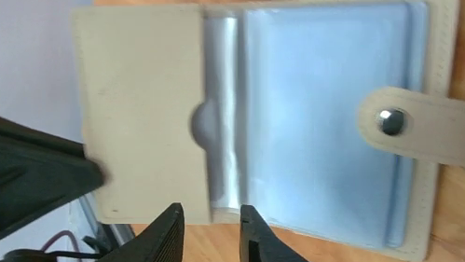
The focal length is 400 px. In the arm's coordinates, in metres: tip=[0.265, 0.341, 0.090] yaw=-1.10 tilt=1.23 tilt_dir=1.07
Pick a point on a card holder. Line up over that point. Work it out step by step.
Card holder: at (236, 99)
Spot straight below the gripper: (310, 208)
Error right in the picture ≈ -0.021 m
Error up in the picture ≈ 0.049 m
Picture right, in the arm's axes = (cos(yaw), sin(yaw)) = (cos(-1.10), sin(-1.10)) = (0.454, -0.891)
Picture up, in the arm's axes = (-sin(yaw), cos(yaw)) = (0.891, 0.454)
Move = error right × picture right + error up × picture up = -0.021 × (0.454, -0.891) + 0.049 × (0.891, 0.454) = (0.034, 0.041) m
Target = tip + move = (0.265, 0.341) + (0.034, 0.041) = (0.299, 0.382) m
Distance to move = √(0.034² + 0.041²) = 0.053 m
Lined up already (within 0.02 m)? 0.053 ≥ 0.02, so no
